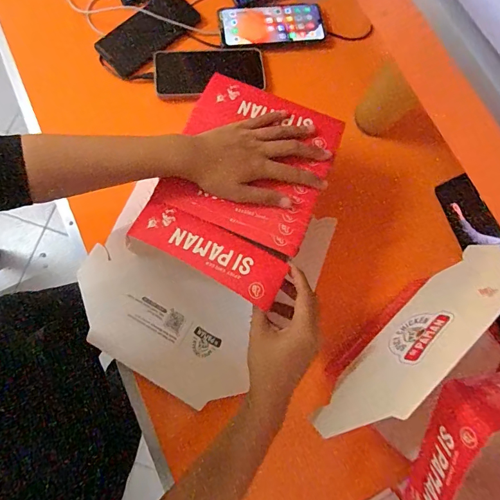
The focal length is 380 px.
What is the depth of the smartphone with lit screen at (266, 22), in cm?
63.1
